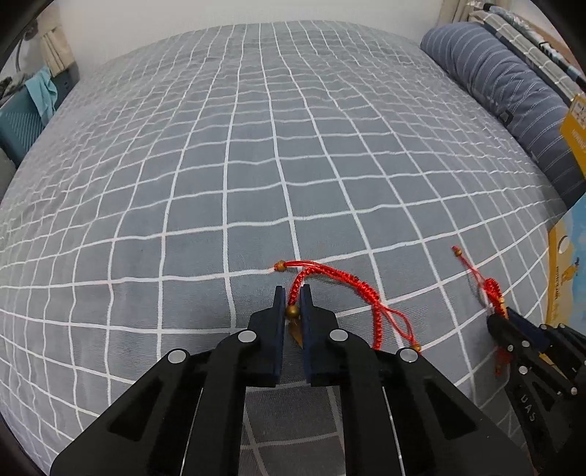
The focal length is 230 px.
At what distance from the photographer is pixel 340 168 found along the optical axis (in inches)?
7.80

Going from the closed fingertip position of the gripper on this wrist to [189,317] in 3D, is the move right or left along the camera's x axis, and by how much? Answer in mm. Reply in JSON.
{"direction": "left", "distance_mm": 63}

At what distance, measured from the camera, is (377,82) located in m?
0.356

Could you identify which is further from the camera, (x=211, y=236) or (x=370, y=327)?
(x=211, y=236)

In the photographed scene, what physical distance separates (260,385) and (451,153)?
33.2cm

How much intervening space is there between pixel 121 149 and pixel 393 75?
585 mm

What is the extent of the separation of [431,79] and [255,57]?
496mm

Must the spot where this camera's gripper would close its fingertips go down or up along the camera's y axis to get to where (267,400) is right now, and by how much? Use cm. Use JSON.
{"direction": "down", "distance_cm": 5.4}

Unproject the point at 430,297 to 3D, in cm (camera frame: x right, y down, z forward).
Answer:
(9.6, 3.9, 13.1)

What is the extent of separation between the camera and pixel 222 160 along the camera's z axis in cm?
20.0

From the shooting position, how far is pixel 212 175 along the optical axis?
188mm

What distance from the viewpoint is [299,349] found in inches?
4.58

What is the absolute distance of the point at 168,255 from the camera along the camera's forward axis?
5.72 inches

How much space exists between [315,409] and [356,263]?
9.7 centimetres

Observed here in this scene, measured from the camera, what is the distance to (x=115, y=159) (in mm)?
214

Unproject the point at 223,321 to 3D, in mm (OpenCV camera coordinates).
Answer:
(-40, 48, 125)

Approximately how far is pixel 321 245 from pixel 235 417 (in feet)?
0.404

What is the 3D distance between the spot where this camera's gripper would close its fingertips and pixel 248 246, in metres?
0.047

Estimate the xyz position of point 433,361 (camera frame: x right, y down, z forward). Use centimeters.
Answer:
(9.1, 7.7, 10.8)

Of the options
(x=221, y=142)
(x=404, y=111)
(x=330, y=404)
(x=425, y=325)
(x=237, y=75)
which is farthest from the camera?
(x=237, y=75)

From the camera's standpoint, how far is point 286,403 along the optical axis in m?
0.101

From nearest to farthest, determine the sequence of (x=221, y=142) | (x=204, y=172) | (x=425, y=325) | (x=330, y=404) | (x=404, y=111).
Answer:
1. (x=330, y=404)
2. (x=425, y=325)
3. (x=204, y=172)
4. (x=221, y=142)
5. (x=404, y=111)

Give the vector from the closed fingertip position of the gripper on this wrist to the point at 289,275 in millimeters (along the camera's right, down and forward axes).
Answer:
(-1, -13, 11)

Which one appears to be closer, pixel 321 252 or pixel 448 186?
pixel 321 252

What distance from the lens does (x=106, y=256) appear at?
140mm

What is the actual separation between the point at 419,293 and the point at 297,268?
86mm

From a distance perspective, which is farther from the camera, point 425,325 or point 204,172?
point 204,172
